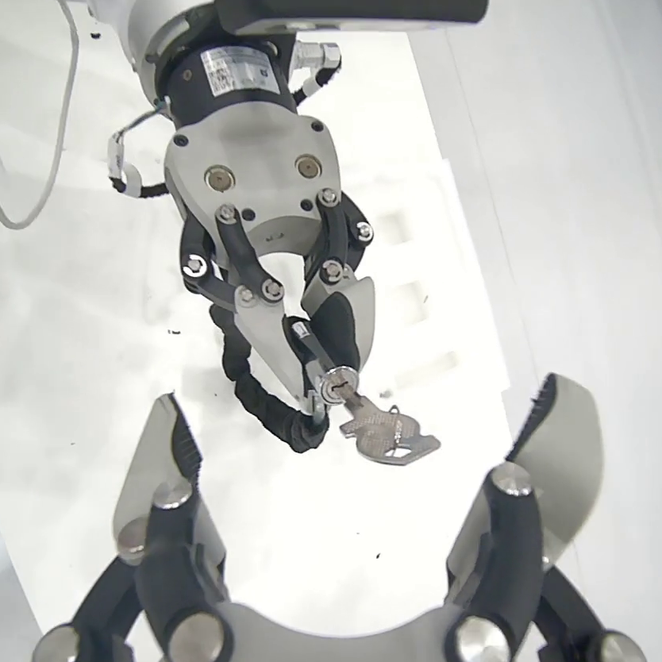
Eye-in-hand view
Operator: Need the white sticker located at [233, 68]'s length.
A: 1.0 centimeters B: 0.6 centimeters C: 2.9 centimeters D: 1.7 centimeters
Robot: C
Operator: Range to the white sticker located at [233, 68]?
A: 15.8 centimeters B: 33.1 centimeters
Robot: A
